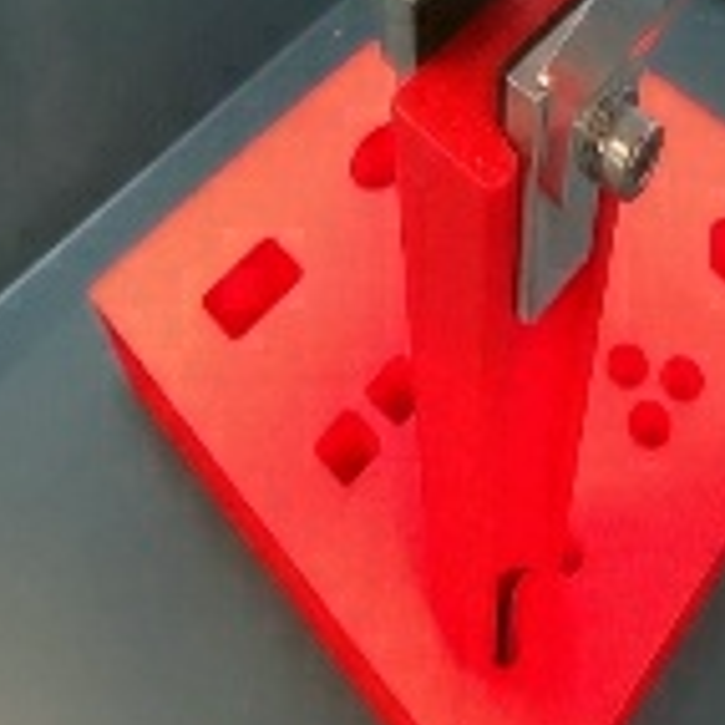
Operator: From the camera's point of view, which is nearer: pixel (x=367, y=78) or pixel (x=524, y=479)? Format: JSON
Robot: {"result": "pixel (x=524, y=479)"}
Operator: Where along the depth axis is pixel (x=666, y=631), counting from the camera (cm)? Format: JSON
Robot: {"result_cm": 23.2}
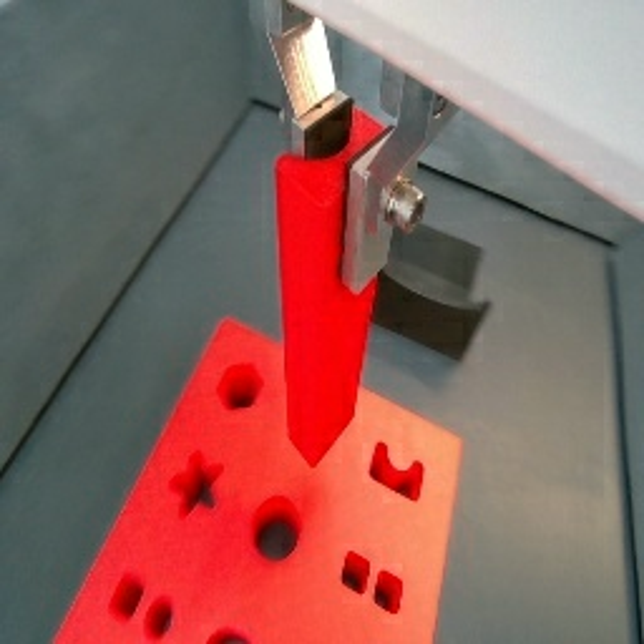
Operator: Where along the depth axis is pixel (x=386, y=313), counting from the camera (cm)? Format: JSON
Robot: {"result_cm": 42.3}
